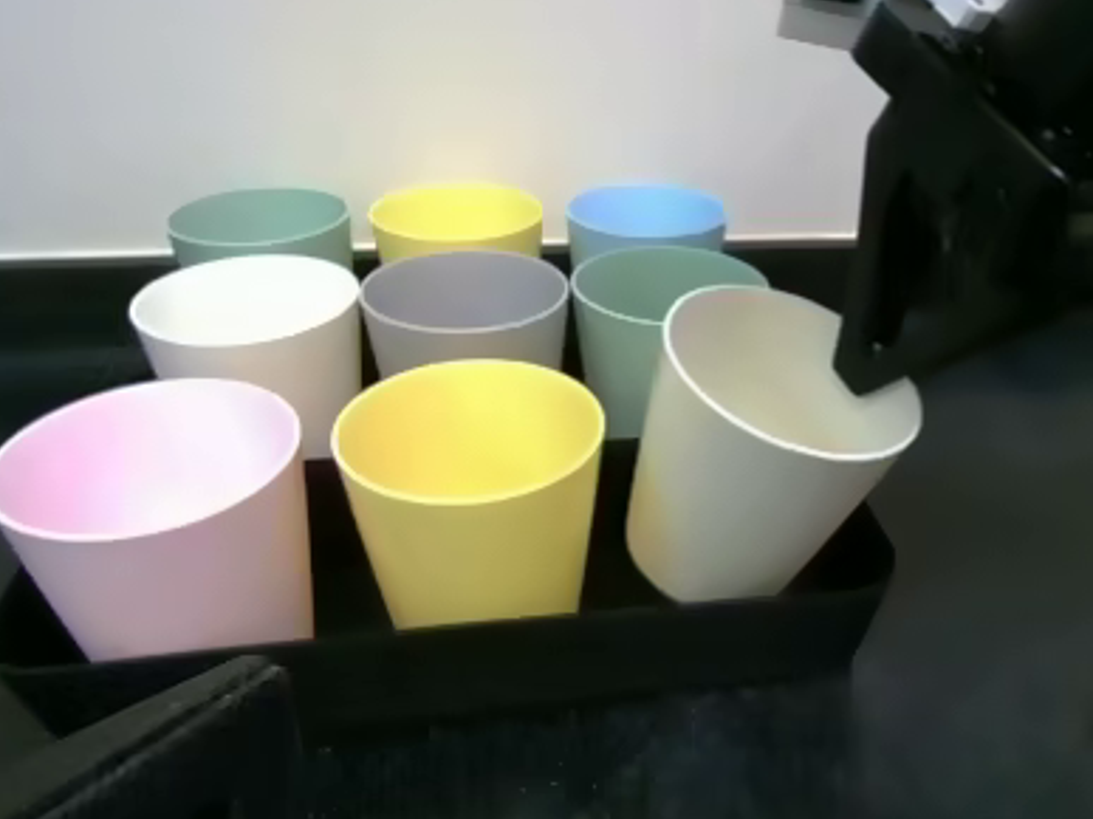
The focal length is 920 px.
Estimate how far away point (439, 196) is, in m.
0.440
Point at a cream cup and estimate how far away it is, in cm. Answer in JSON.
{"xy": [758, 478], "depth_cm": 24.7}
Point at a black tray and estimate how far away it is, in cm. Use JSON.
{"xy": [642, 645], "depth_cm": 26.6}
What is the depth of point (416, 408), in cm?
27.7
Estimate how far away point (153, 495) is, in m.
0.274
